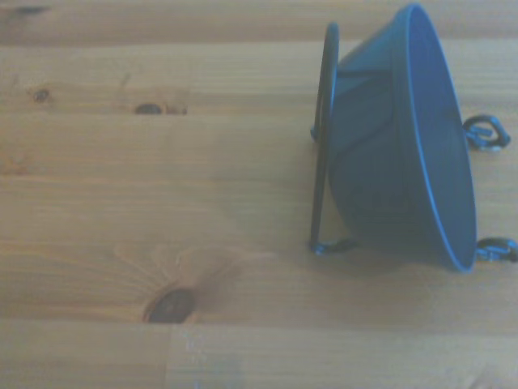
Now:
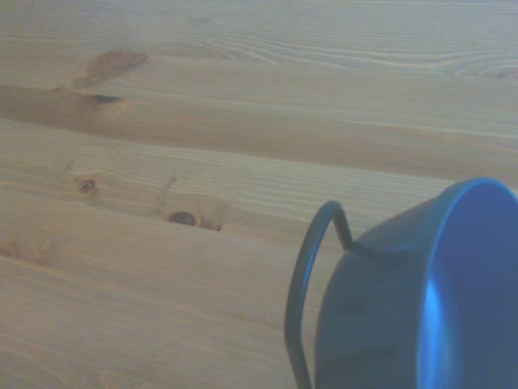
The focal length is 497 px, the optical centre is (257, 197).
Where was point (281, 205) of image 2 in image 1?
[235, 83]
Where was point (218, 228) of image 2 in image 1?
[184, 112]
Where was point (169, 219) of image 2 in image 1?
[135, 112]
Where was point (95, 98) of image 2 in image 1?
[19, 11]
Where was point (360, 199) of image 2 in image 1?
[301, 67]
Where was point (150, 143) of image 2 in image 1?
[93, 47]
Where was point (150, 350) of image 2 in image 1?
[153, 220]
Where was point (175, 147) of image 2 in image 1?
[119, 47]
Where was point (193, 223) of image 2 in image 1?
[160, 112]
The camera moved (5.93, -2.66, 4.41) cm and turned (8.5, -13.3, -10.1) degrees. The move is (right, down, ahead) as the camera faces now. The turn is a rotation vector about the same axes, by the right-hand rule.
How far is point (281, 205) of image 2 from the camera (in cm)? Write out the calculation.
In image 1: (235, 83)
Lens distortion: small
With the camera's turn undone = (235, 83) rotated by (-8.5, 13.3, 10.1) degrees = (364, 165)
Shift in x = 364 − 281 = 83 px
Pixels from centre = 364 − 257 = 107 px
Depth = (focal length × move right − pixels from centre × move ahead) ÷ shift = (497 × 5.93 − 107 × 4.41) ÷ 83 = (2947.21 − 471.87) ÷ 83 = 2475.34 ÷ 83 = 29.8 cm
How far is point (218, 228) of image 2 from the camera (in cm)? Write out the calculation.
In image 1: (184, 112)
Lens distortion: small
With the camera's turn undone = (184, 112) rotated by (-8.5, 13.3, 10.1) degrees = (309, 186)
Shift in x = 309 − 218 = 91 px
Pixels from centre = 309 − 257 = 52 px
Depth = (focal length × move right − pixels from centre × move ahead) ÷ shift = (497 × 5.93 − 52 × 4.41) ÷ 91 = (2947.21 − 229.32) ÷ 91 = 2717.89 ÷ 91 = 29.9 cm
